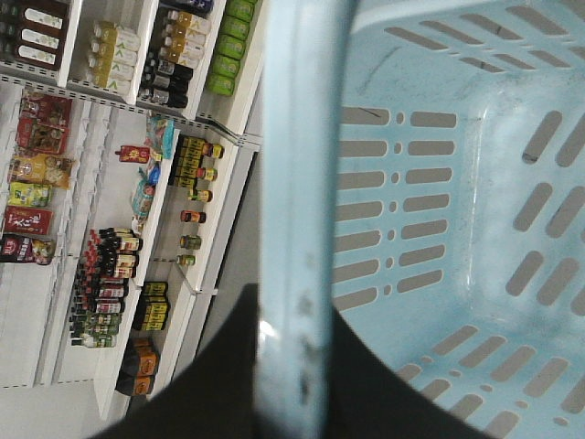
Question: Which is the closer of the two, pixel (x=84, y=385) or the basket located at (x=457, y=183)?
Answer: basket located at (x=457, y=183)

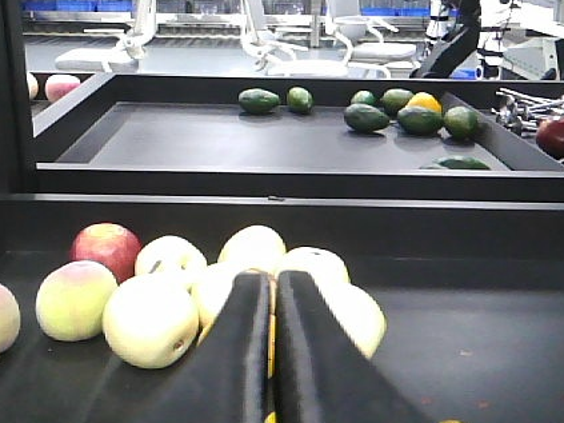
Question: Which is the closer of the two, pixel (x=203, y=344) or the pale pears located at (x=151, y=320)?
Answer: pixel (x=203, y=344)

